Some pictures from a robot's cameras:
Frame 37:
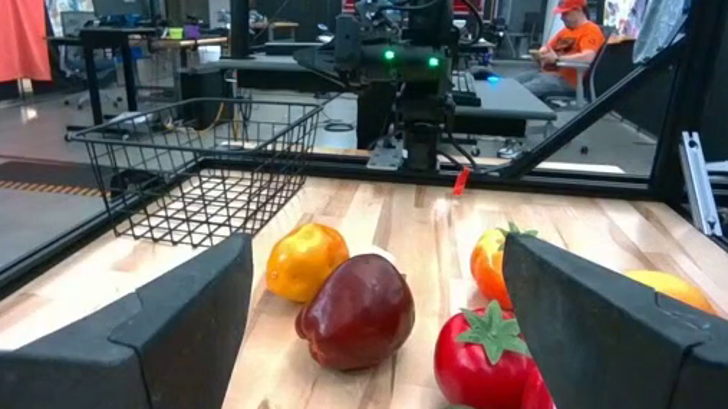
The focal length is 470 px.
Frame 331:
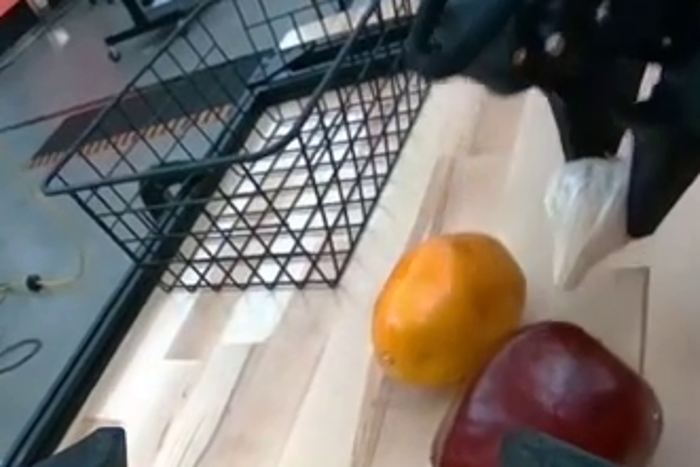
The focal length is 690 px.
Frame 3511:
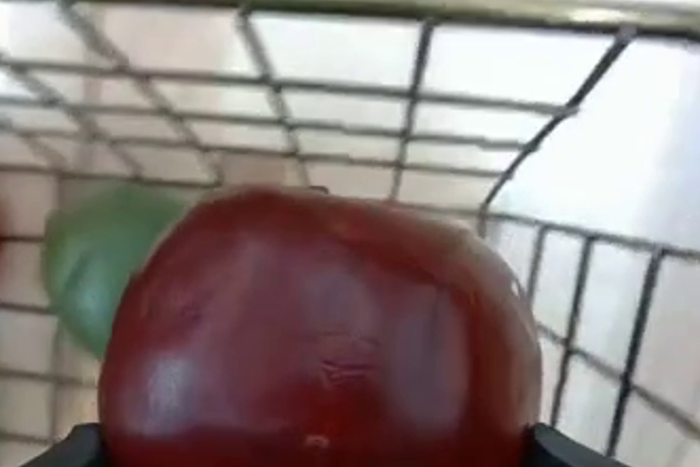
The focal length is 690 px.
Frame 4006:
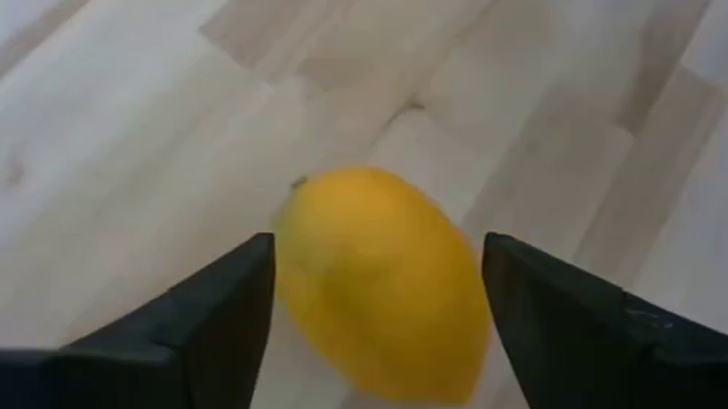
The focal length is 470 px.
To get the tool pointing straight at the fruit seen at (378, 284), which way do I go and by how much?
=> Left 0.0 cm; down 1.2 cm
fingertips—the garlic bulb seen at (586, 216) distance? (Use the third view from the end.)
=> Roughly 24.9 cm
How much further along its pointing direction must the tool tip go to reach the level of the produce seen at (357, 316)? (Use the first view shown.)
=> Roughly 17.1 cm
